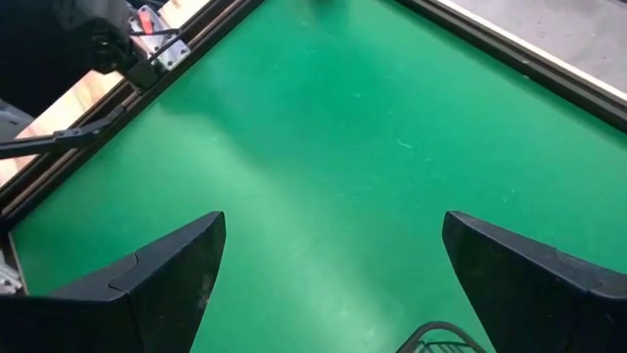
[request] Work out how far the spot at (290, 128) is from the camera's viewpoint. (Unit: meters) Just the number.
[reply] 0.462
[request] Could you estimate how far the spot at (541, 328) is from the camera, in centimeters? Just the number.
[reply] 6.8
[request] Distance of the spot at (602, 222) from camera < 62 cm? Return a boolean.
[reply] True
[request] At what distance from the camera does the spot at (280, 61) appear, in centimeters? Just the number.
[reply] 51.2
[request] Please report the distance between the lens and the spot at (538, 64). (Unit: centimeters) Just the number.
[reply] 38.2
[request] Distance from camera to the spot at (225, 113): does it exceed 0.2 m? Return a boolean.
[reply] True
